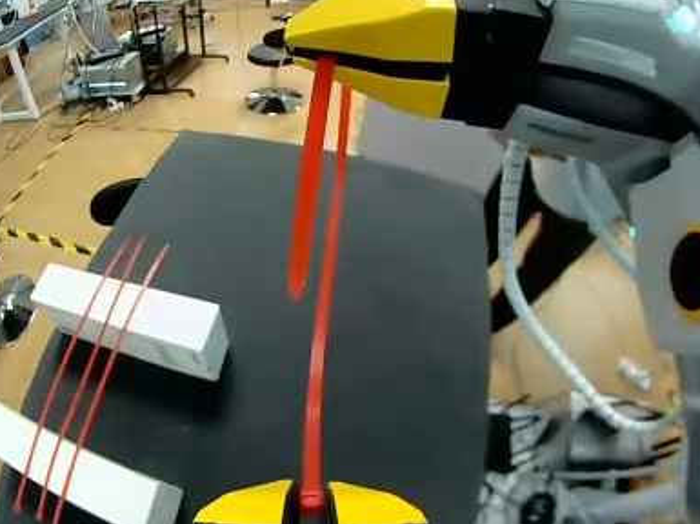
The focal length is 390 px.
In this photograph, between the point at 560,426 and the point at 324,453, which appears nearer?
the point at 324,453

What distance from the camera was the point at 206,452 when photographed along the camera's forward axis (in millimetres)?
425

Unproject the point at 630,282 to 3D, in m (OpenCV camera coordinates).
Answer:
(1.726, 0.054, 1.917)

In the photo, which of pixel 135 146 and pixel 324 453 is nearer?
pixel 324 453

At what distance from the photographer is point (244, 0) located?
12.423 ft

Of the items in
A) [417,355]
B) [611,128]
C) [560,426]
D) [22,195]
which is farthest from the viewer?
[22,195]

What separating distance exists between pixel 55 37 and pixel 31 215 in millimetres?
3654

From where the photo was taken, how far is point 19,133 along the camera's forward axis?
6.414 feet

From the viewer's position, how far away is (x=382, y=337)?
56.9 centimetres

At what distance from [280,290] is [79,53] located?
3.29 metres

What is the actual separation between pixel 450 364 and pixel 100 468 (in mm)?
494

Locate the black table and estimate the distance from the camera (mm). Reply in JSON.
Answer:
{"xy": [419, 341], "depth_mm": 577}

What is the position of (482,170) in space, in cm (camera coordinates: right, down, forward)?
(65.7, -46.8, 180.4)

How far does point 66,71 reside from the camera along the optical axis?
2.29 meters

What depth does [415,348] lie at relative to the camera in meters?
0.57

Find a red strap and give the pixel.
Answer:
(319, 332)

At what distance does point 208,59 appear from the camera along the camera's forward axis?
265.8 centimetres

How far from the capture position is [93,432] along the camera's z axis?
404 millimetres

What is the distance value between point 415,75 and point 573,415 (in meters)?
1.23
